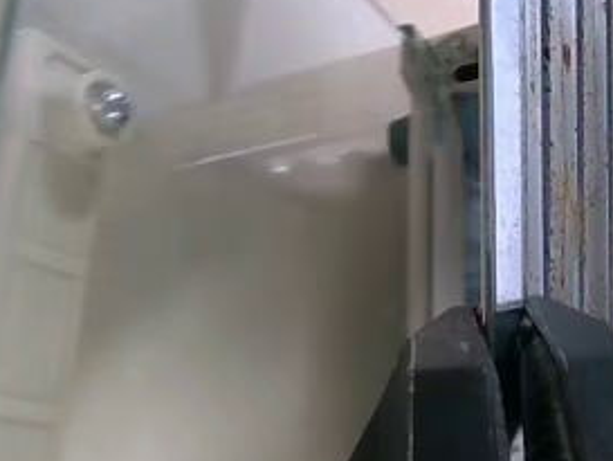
The picture puts the surface at (429,241) at a depth of 24.8 centimeters.
The surface at (474,387) and the surface at (546,199) are 5.3 centimeters apart.
The surface at (490,39) is at a depth of 9.7 centimeters.
From the viewpoint of this photo, the surface at (501,295) is 9.3 centimeters away.
The surface at (380,419) is at a depth of 7.2 centimeters.
